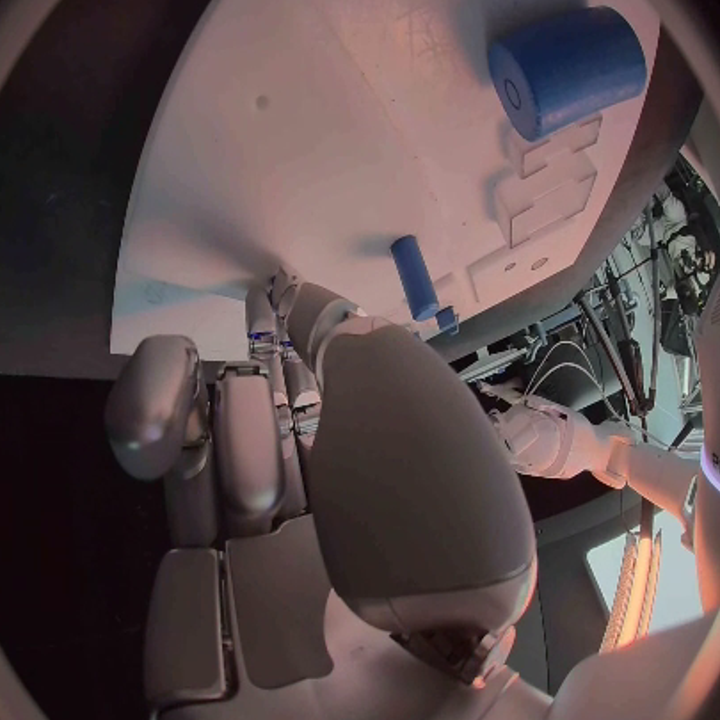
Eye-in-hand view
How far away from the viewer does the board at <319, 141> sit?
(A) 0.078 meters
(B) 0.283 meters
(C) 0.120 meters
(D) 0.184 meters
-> A
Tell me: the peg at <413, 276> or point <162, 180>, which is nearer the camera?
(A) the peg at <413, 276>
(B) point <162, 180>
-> B
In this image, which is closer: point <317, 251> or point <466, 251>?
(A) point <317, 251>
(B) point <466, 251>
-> A
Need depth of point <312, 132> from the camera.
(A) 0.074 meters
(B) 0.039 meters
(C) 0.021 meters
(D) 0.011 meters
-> A
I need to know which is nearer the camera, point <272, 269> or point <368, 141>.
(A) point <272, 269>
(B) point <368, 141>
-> B
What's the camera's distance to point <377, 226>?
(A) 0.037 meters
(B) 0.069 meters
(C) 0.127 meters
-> C
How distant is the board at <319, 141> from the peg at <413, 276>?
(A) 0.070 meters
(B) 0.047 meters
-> A
